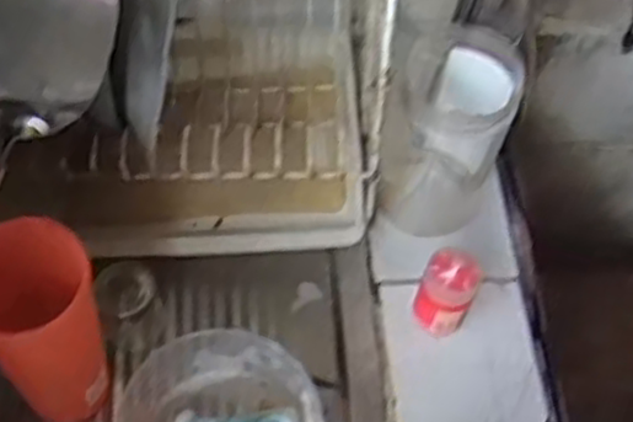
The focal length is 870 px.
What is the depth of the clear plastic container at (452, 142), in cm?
70.1
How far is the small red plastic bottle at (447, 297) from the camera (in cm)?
67.4
